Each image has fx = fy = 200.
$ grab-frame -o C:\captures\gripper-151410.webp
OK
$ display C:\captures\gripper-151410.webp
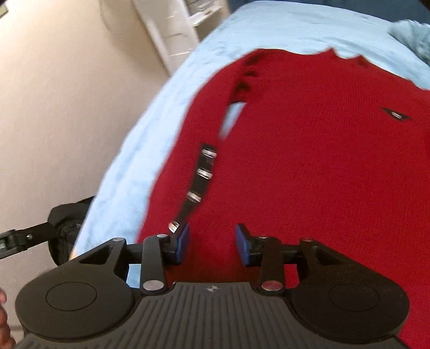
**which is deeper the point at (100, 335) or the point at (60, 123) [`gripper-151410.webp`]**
The point at (60, 123) is further away.

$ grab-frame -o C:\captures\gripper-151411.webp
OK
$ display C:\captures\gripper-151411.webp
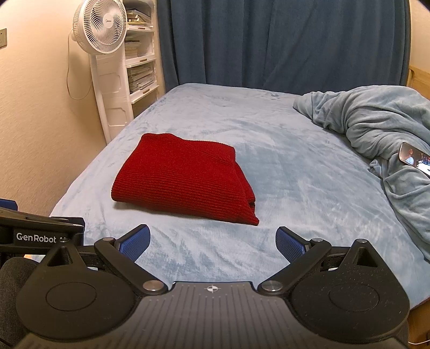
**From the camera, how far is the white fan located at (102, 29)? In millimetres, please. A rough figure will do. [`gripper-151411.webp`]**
It's about 578 millimeters away.

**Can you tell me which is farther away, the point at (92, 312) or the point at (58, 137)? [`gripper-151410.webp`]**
That's the point at (58, 137).

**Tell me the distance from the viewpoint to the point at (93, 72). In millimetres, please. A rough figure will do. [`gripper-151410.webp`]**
About 632 millimeters from the camera.

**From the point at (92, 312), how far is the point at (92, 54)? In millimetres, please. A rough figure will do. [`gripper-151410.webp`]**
908 millimeters

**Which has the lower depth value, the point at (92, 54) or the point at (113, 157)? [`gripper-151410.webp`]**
Should be the point at (92, 54).

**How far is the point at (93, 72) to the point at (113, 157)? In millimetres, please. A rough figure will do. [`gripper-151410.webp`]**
~398 millimeters

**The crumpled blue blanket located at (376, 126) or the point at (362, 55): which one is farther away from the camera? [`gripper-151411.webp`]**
The point at (362, 55) sits farther back.

